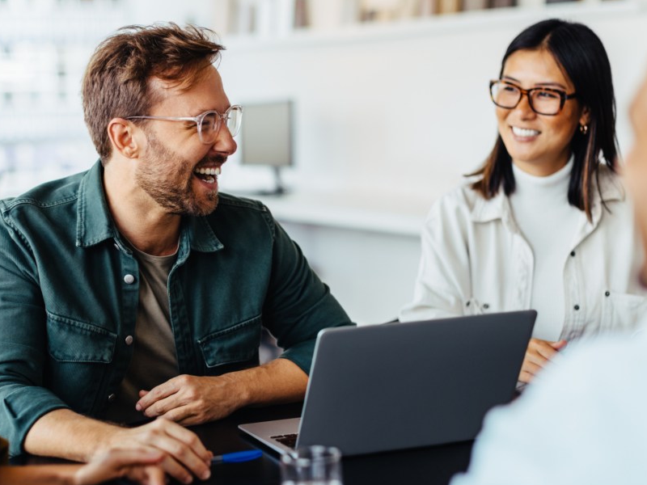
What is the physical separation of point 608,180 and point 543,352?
0.63 metres

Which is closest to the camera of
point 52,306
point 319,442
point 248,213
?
point 319,442

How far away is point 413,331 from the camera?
1360 mm

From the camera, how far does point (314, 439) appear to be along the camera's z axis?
138 cm

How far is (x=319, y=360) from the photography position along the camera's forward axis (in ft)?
4.27

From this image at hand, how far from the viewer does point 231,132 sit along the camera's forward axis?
202 cm

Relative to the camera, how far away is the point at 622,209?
2.39 m

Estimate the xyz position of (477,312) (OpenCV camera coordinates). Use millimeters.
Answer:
(378, 172, 2366)

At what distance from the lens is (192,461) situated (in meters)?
1.31

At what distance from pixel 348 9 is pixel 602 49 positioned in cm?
276

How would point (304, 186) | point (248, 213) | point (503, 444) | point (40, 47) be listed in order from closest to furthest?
point (503, 444) < point (248, 213) < point (304, 186) < point (40, 47)

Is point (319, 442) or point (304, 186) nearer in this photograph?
point (319, 442)

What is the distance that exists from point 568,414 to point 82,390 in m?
1.17

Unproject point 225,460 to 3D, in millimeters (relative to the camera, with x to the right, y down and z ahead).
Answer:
(-145, 321, 1396)

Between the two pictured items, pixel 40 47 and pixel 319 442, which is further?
pixel 40 47

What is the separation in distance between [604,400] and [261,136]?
455cm

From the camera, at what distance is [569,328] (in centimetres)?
231

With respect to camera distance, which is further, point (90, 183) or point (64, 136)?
point (64, 136)

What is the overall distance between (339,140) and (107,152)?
3.24m

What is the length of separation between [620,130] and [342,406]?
2.75 metres

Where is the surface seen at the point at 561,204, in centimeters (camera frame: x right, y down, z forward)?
(59, -10, 239)

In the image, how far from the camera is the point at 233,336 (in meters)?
1.91

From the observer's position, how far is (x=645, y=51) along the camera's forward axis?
145 inches
